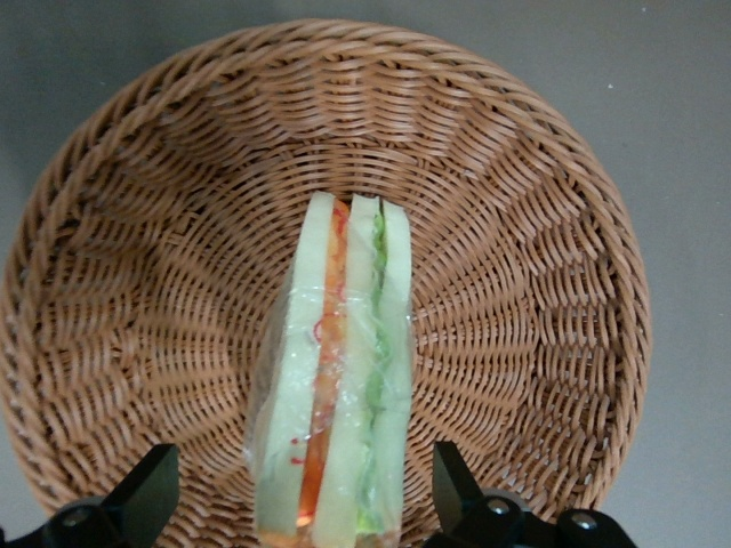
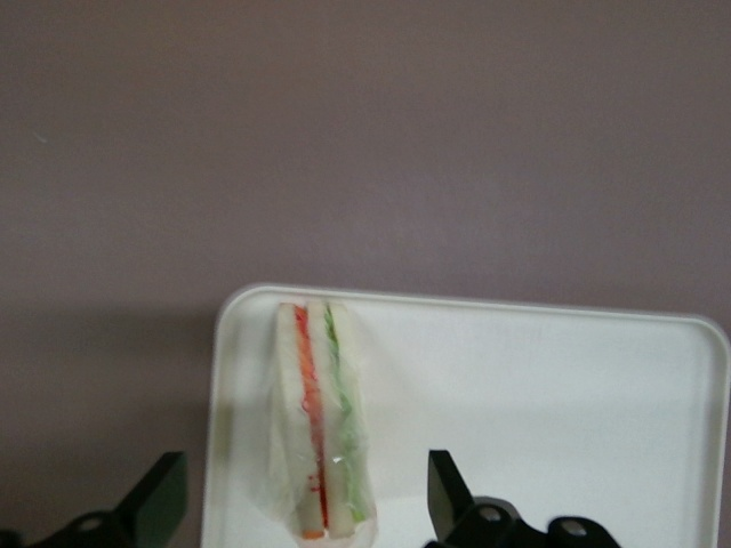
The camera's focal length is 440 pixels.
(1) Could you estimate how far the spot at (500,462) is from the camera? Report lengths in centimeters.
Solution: 33.1 cm
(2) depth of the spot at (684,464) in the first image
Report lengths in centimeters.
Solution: 28.1 cm
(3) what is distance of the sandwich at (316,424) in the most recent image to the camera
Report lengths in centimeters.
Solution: 26.6 cm
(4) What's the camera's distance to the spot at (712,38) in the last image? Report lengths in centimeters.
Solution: 35.3 cm
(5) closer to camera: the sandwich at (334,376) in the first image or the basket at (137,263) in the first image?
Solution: The sandwich
